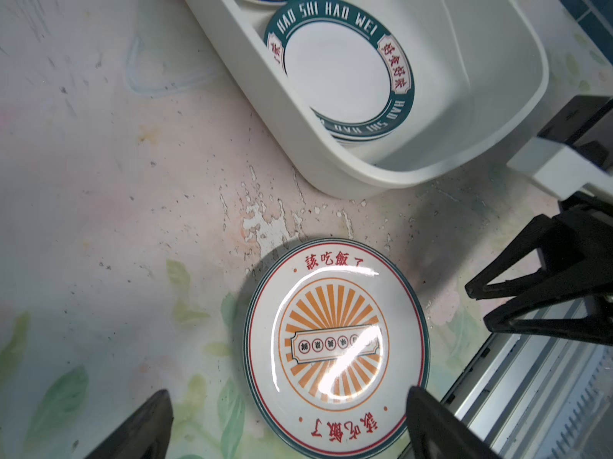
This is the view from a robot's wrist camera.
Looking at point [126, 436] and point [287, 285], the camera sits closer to point [126, 436].
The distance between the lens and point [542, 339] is 32.2 centimetres.
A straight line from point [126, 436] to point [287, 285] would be 17.6 centimetres long.
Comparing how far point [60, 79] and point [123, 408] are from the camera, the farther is point [60, 79].
